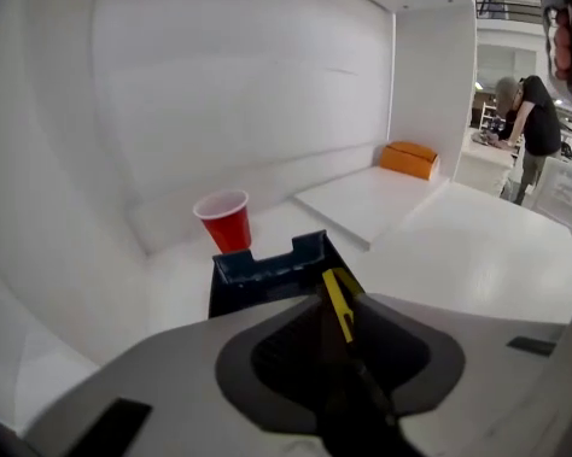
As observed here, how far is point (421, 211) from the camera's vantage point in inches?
11.35

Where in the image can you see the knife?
[339, 300]

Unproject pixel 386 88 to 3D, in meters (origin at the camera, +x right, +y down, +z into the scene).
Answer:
(0.267, -0.392, 0.367)

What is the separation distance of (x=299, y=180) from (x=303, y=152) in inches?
2.32

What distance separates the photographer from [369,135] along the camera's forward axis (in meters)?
0.42

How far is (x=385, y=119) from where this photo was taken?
0.42 m

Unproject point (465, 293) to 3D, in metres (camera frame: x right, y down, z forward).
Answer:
(0.212, 0.089, 0.153)

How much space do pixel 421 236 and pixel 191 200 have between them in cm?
37.8

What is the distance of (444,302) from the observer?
15.5 cm

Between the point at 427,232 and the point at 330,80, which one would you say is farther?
the point at 330,80

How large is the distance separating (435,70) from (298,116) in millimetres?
390

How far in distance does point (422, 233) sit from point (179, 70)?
444mm

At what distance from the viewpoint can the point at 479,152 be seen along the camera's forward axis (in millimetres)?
578

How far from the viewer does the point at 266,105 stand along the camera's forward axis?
271 mm

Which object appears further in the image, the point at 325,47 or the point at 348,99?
the point at 348,99

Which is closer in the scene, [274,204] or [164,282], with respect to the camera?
[164,282]

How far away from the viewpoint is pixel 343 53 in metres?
0.27

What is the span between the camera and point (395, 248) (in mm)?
232
